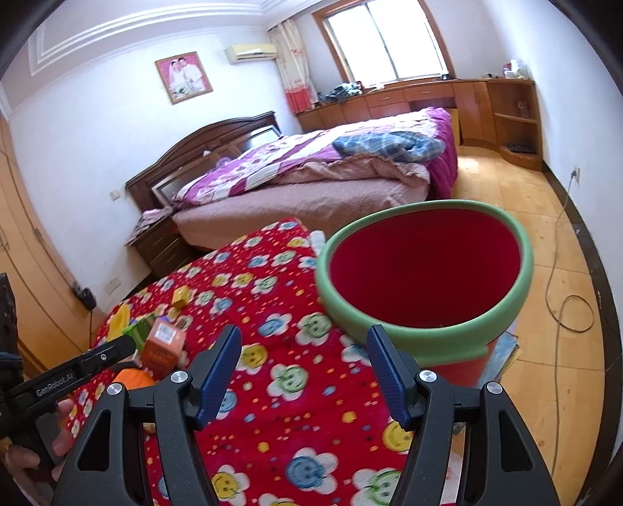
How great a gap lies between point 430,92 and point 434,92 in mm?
57

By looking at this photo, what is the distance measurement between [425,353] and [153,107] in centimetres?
283.5

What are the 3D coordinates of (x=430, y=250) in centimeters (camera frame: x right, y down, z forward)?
(19.6, -2.6, 34.3)

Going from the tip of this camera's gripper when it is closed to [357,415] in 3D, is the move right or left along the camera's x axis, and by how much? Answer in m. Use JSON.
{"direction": "right", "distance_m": 0.036}

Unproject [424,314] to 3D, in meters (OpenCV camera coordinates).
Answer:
(0.214, 0.087, 0.394)

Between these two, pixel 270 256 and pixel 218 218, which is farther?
pixel 218 218

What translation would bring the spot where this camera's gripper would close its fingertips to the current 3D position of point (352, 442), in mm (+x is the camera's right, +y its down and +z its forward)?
(31, 85, 2)

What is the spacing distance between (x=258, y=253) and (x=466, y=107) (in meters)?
2.834

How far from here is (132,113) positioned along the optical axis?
60.90 inches

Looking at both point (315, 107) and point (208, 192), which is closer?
point (208, 192)

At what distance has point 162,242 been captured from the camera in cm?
177.8

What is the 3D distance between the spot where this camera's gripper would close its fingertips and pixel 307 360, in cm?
9.5

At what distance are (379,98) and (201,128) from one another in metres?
2.137

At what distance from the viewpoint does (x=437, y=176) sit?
74.7 centimetres

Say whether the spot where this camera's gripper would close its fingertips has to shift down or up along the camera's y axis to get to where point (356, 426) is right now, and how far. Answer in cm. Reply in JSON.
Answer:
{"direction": "down", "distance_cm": 7.7}

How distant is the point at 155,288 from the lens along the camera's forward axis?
1.594ft

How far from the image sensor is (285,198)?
3.218 feet

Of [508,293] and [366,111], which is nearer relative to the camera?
[508,293]

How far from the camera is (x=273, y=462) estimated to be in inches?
5.39

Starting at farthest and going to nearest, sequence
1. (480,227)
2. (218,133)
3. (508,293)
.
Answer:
(218,133)
(480,227)
(508,293)

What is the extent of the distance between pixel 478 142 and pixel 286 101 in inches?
106.38

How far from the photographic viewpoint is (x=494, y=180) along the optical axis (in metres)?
1.336

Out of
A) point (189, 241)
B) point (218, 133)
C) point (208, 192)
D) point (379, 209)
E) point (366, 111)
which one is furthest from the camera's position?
point (366, 111)

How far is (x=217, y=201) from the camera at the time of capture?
4.909 feet

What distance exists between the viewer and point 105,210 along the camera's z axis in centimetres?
157.8

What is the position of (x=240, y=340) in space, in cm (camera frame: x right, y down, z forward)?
(-3.4, 3.8, 11.6)

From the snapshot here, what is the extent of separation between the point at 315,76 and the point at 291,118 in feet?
2.703
